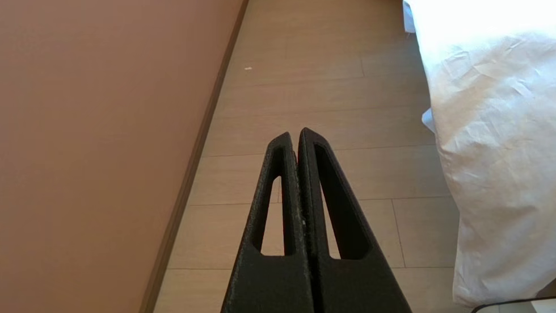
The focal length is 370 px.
Operator: Tell me how far it is between point (139, 92) and the pale plank floor near (319, 92).
A. 68 centimeters
B. 123 centimeters
C. 224 centimeters
D. 409 centimeters
Robot: A.
Operator: Give me the range from the camera to the pale plank floor near (319, 92).
A. 254 centimeters
B. 129 centimeters
C. 991 centimeters
D. 502 centimeters
Robot: B.
Operator: quick q: point (222, 101) under 200 centimeters from the cam?
A. Yes
B. No
Robot: A.
